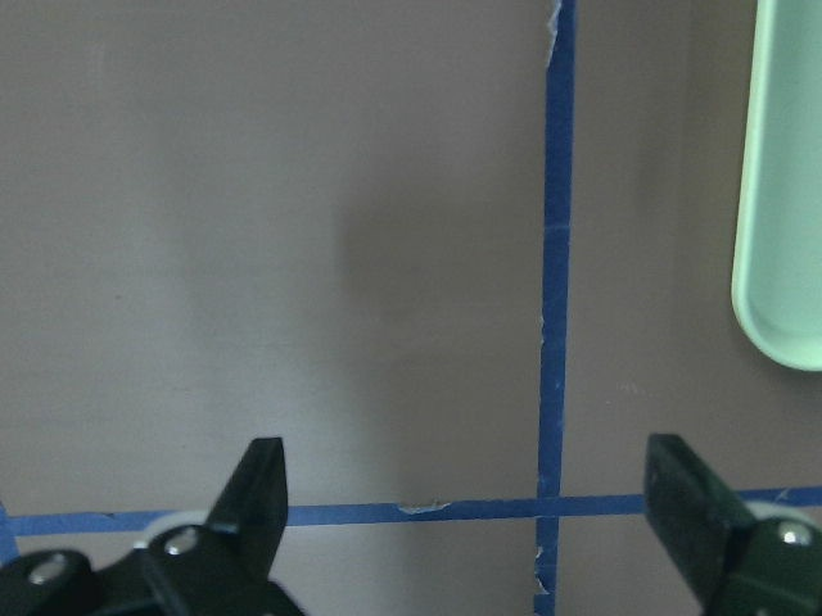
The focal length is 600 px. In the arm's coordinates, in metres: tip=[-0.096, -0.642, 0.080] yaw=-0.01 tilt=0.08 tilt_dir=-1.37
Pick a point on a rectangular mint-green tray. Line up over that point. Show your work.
Rectangular mint-green tray: at (777, 259)
Spot straight below the gripper: (452, 350)
Offset right in the picture ≈ 0.119 m
Offset up in the picture ≈ 0.035 m
Picture right, in the arm's axes = (cos(yaw), sin(yaw)) = (cos(-0.01), sin(-0.01)) = (1.000, -0.010)
Picture up, in the arm's axes = (-sin(yaw), cos(yaw)) = (0.010, 1.000)
Move = offset right × picture right + offset up × picture up = 0.119 × (1.000, -0.010) + 0.035 × (0.010, 1.000) = (0.119, 0.034) m
New position = tip + move = (-0.096, -0.642) + (0.119, 0.034) = (0.023, -0.608) m
Length of the move = √(0.119² + 0.034²) = 0.124 m
Lined up before the move (within 0.02 m)? 0.124 ≥ 0.02, so no
